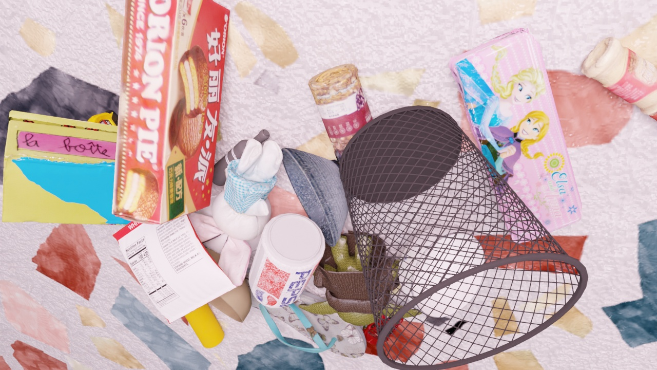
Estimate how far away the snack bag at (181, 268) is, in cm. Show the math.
Edge pixels: (133, 222), (193, 310)
Actual span ≈ 13.9 cm
Span in the image = √((193 − 133)² + (310 − 222)²) = 107 px
Focal length ≈ 470 px
Distance from the camera = focal length × actual span / span in the image = 470 × 13.9 / 107 = 61.1 cm
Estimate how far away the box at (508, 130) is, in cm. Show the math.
Edge pixels: (489, 40), (555, 229)
Actual span ≈ 21.7 cm
Span in the image = √((555 − 489)² + (229 − 40)²) = 200 px
Distance from the camera = focal length × actual span / span in the image = 470 × 21.7 / 200 = 51.0 cm
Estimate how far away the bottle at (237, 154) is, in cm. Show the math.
Edge pixels: (264, 129), (212, 182)
Actual span ≈ 9.9 cm
Span in the image = √((264 − 212)² + (182 − 129)²) = 74 px
Distance from the camera = focal length × actual span / span in the image = 470 × 9.9 / 74 = 62.9 cm
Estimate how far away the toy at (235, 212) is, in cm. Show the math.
Edge pixels: (272, 140), (220, 268)
Actual span ≈ 18.2 cm
Span in the image = √((272 − 220)² + (268 − 140)²) = 138 px
Distance from the camera = focal length × actual span / span in the image = 470 × 18.2 / 138 = 62.0 cm
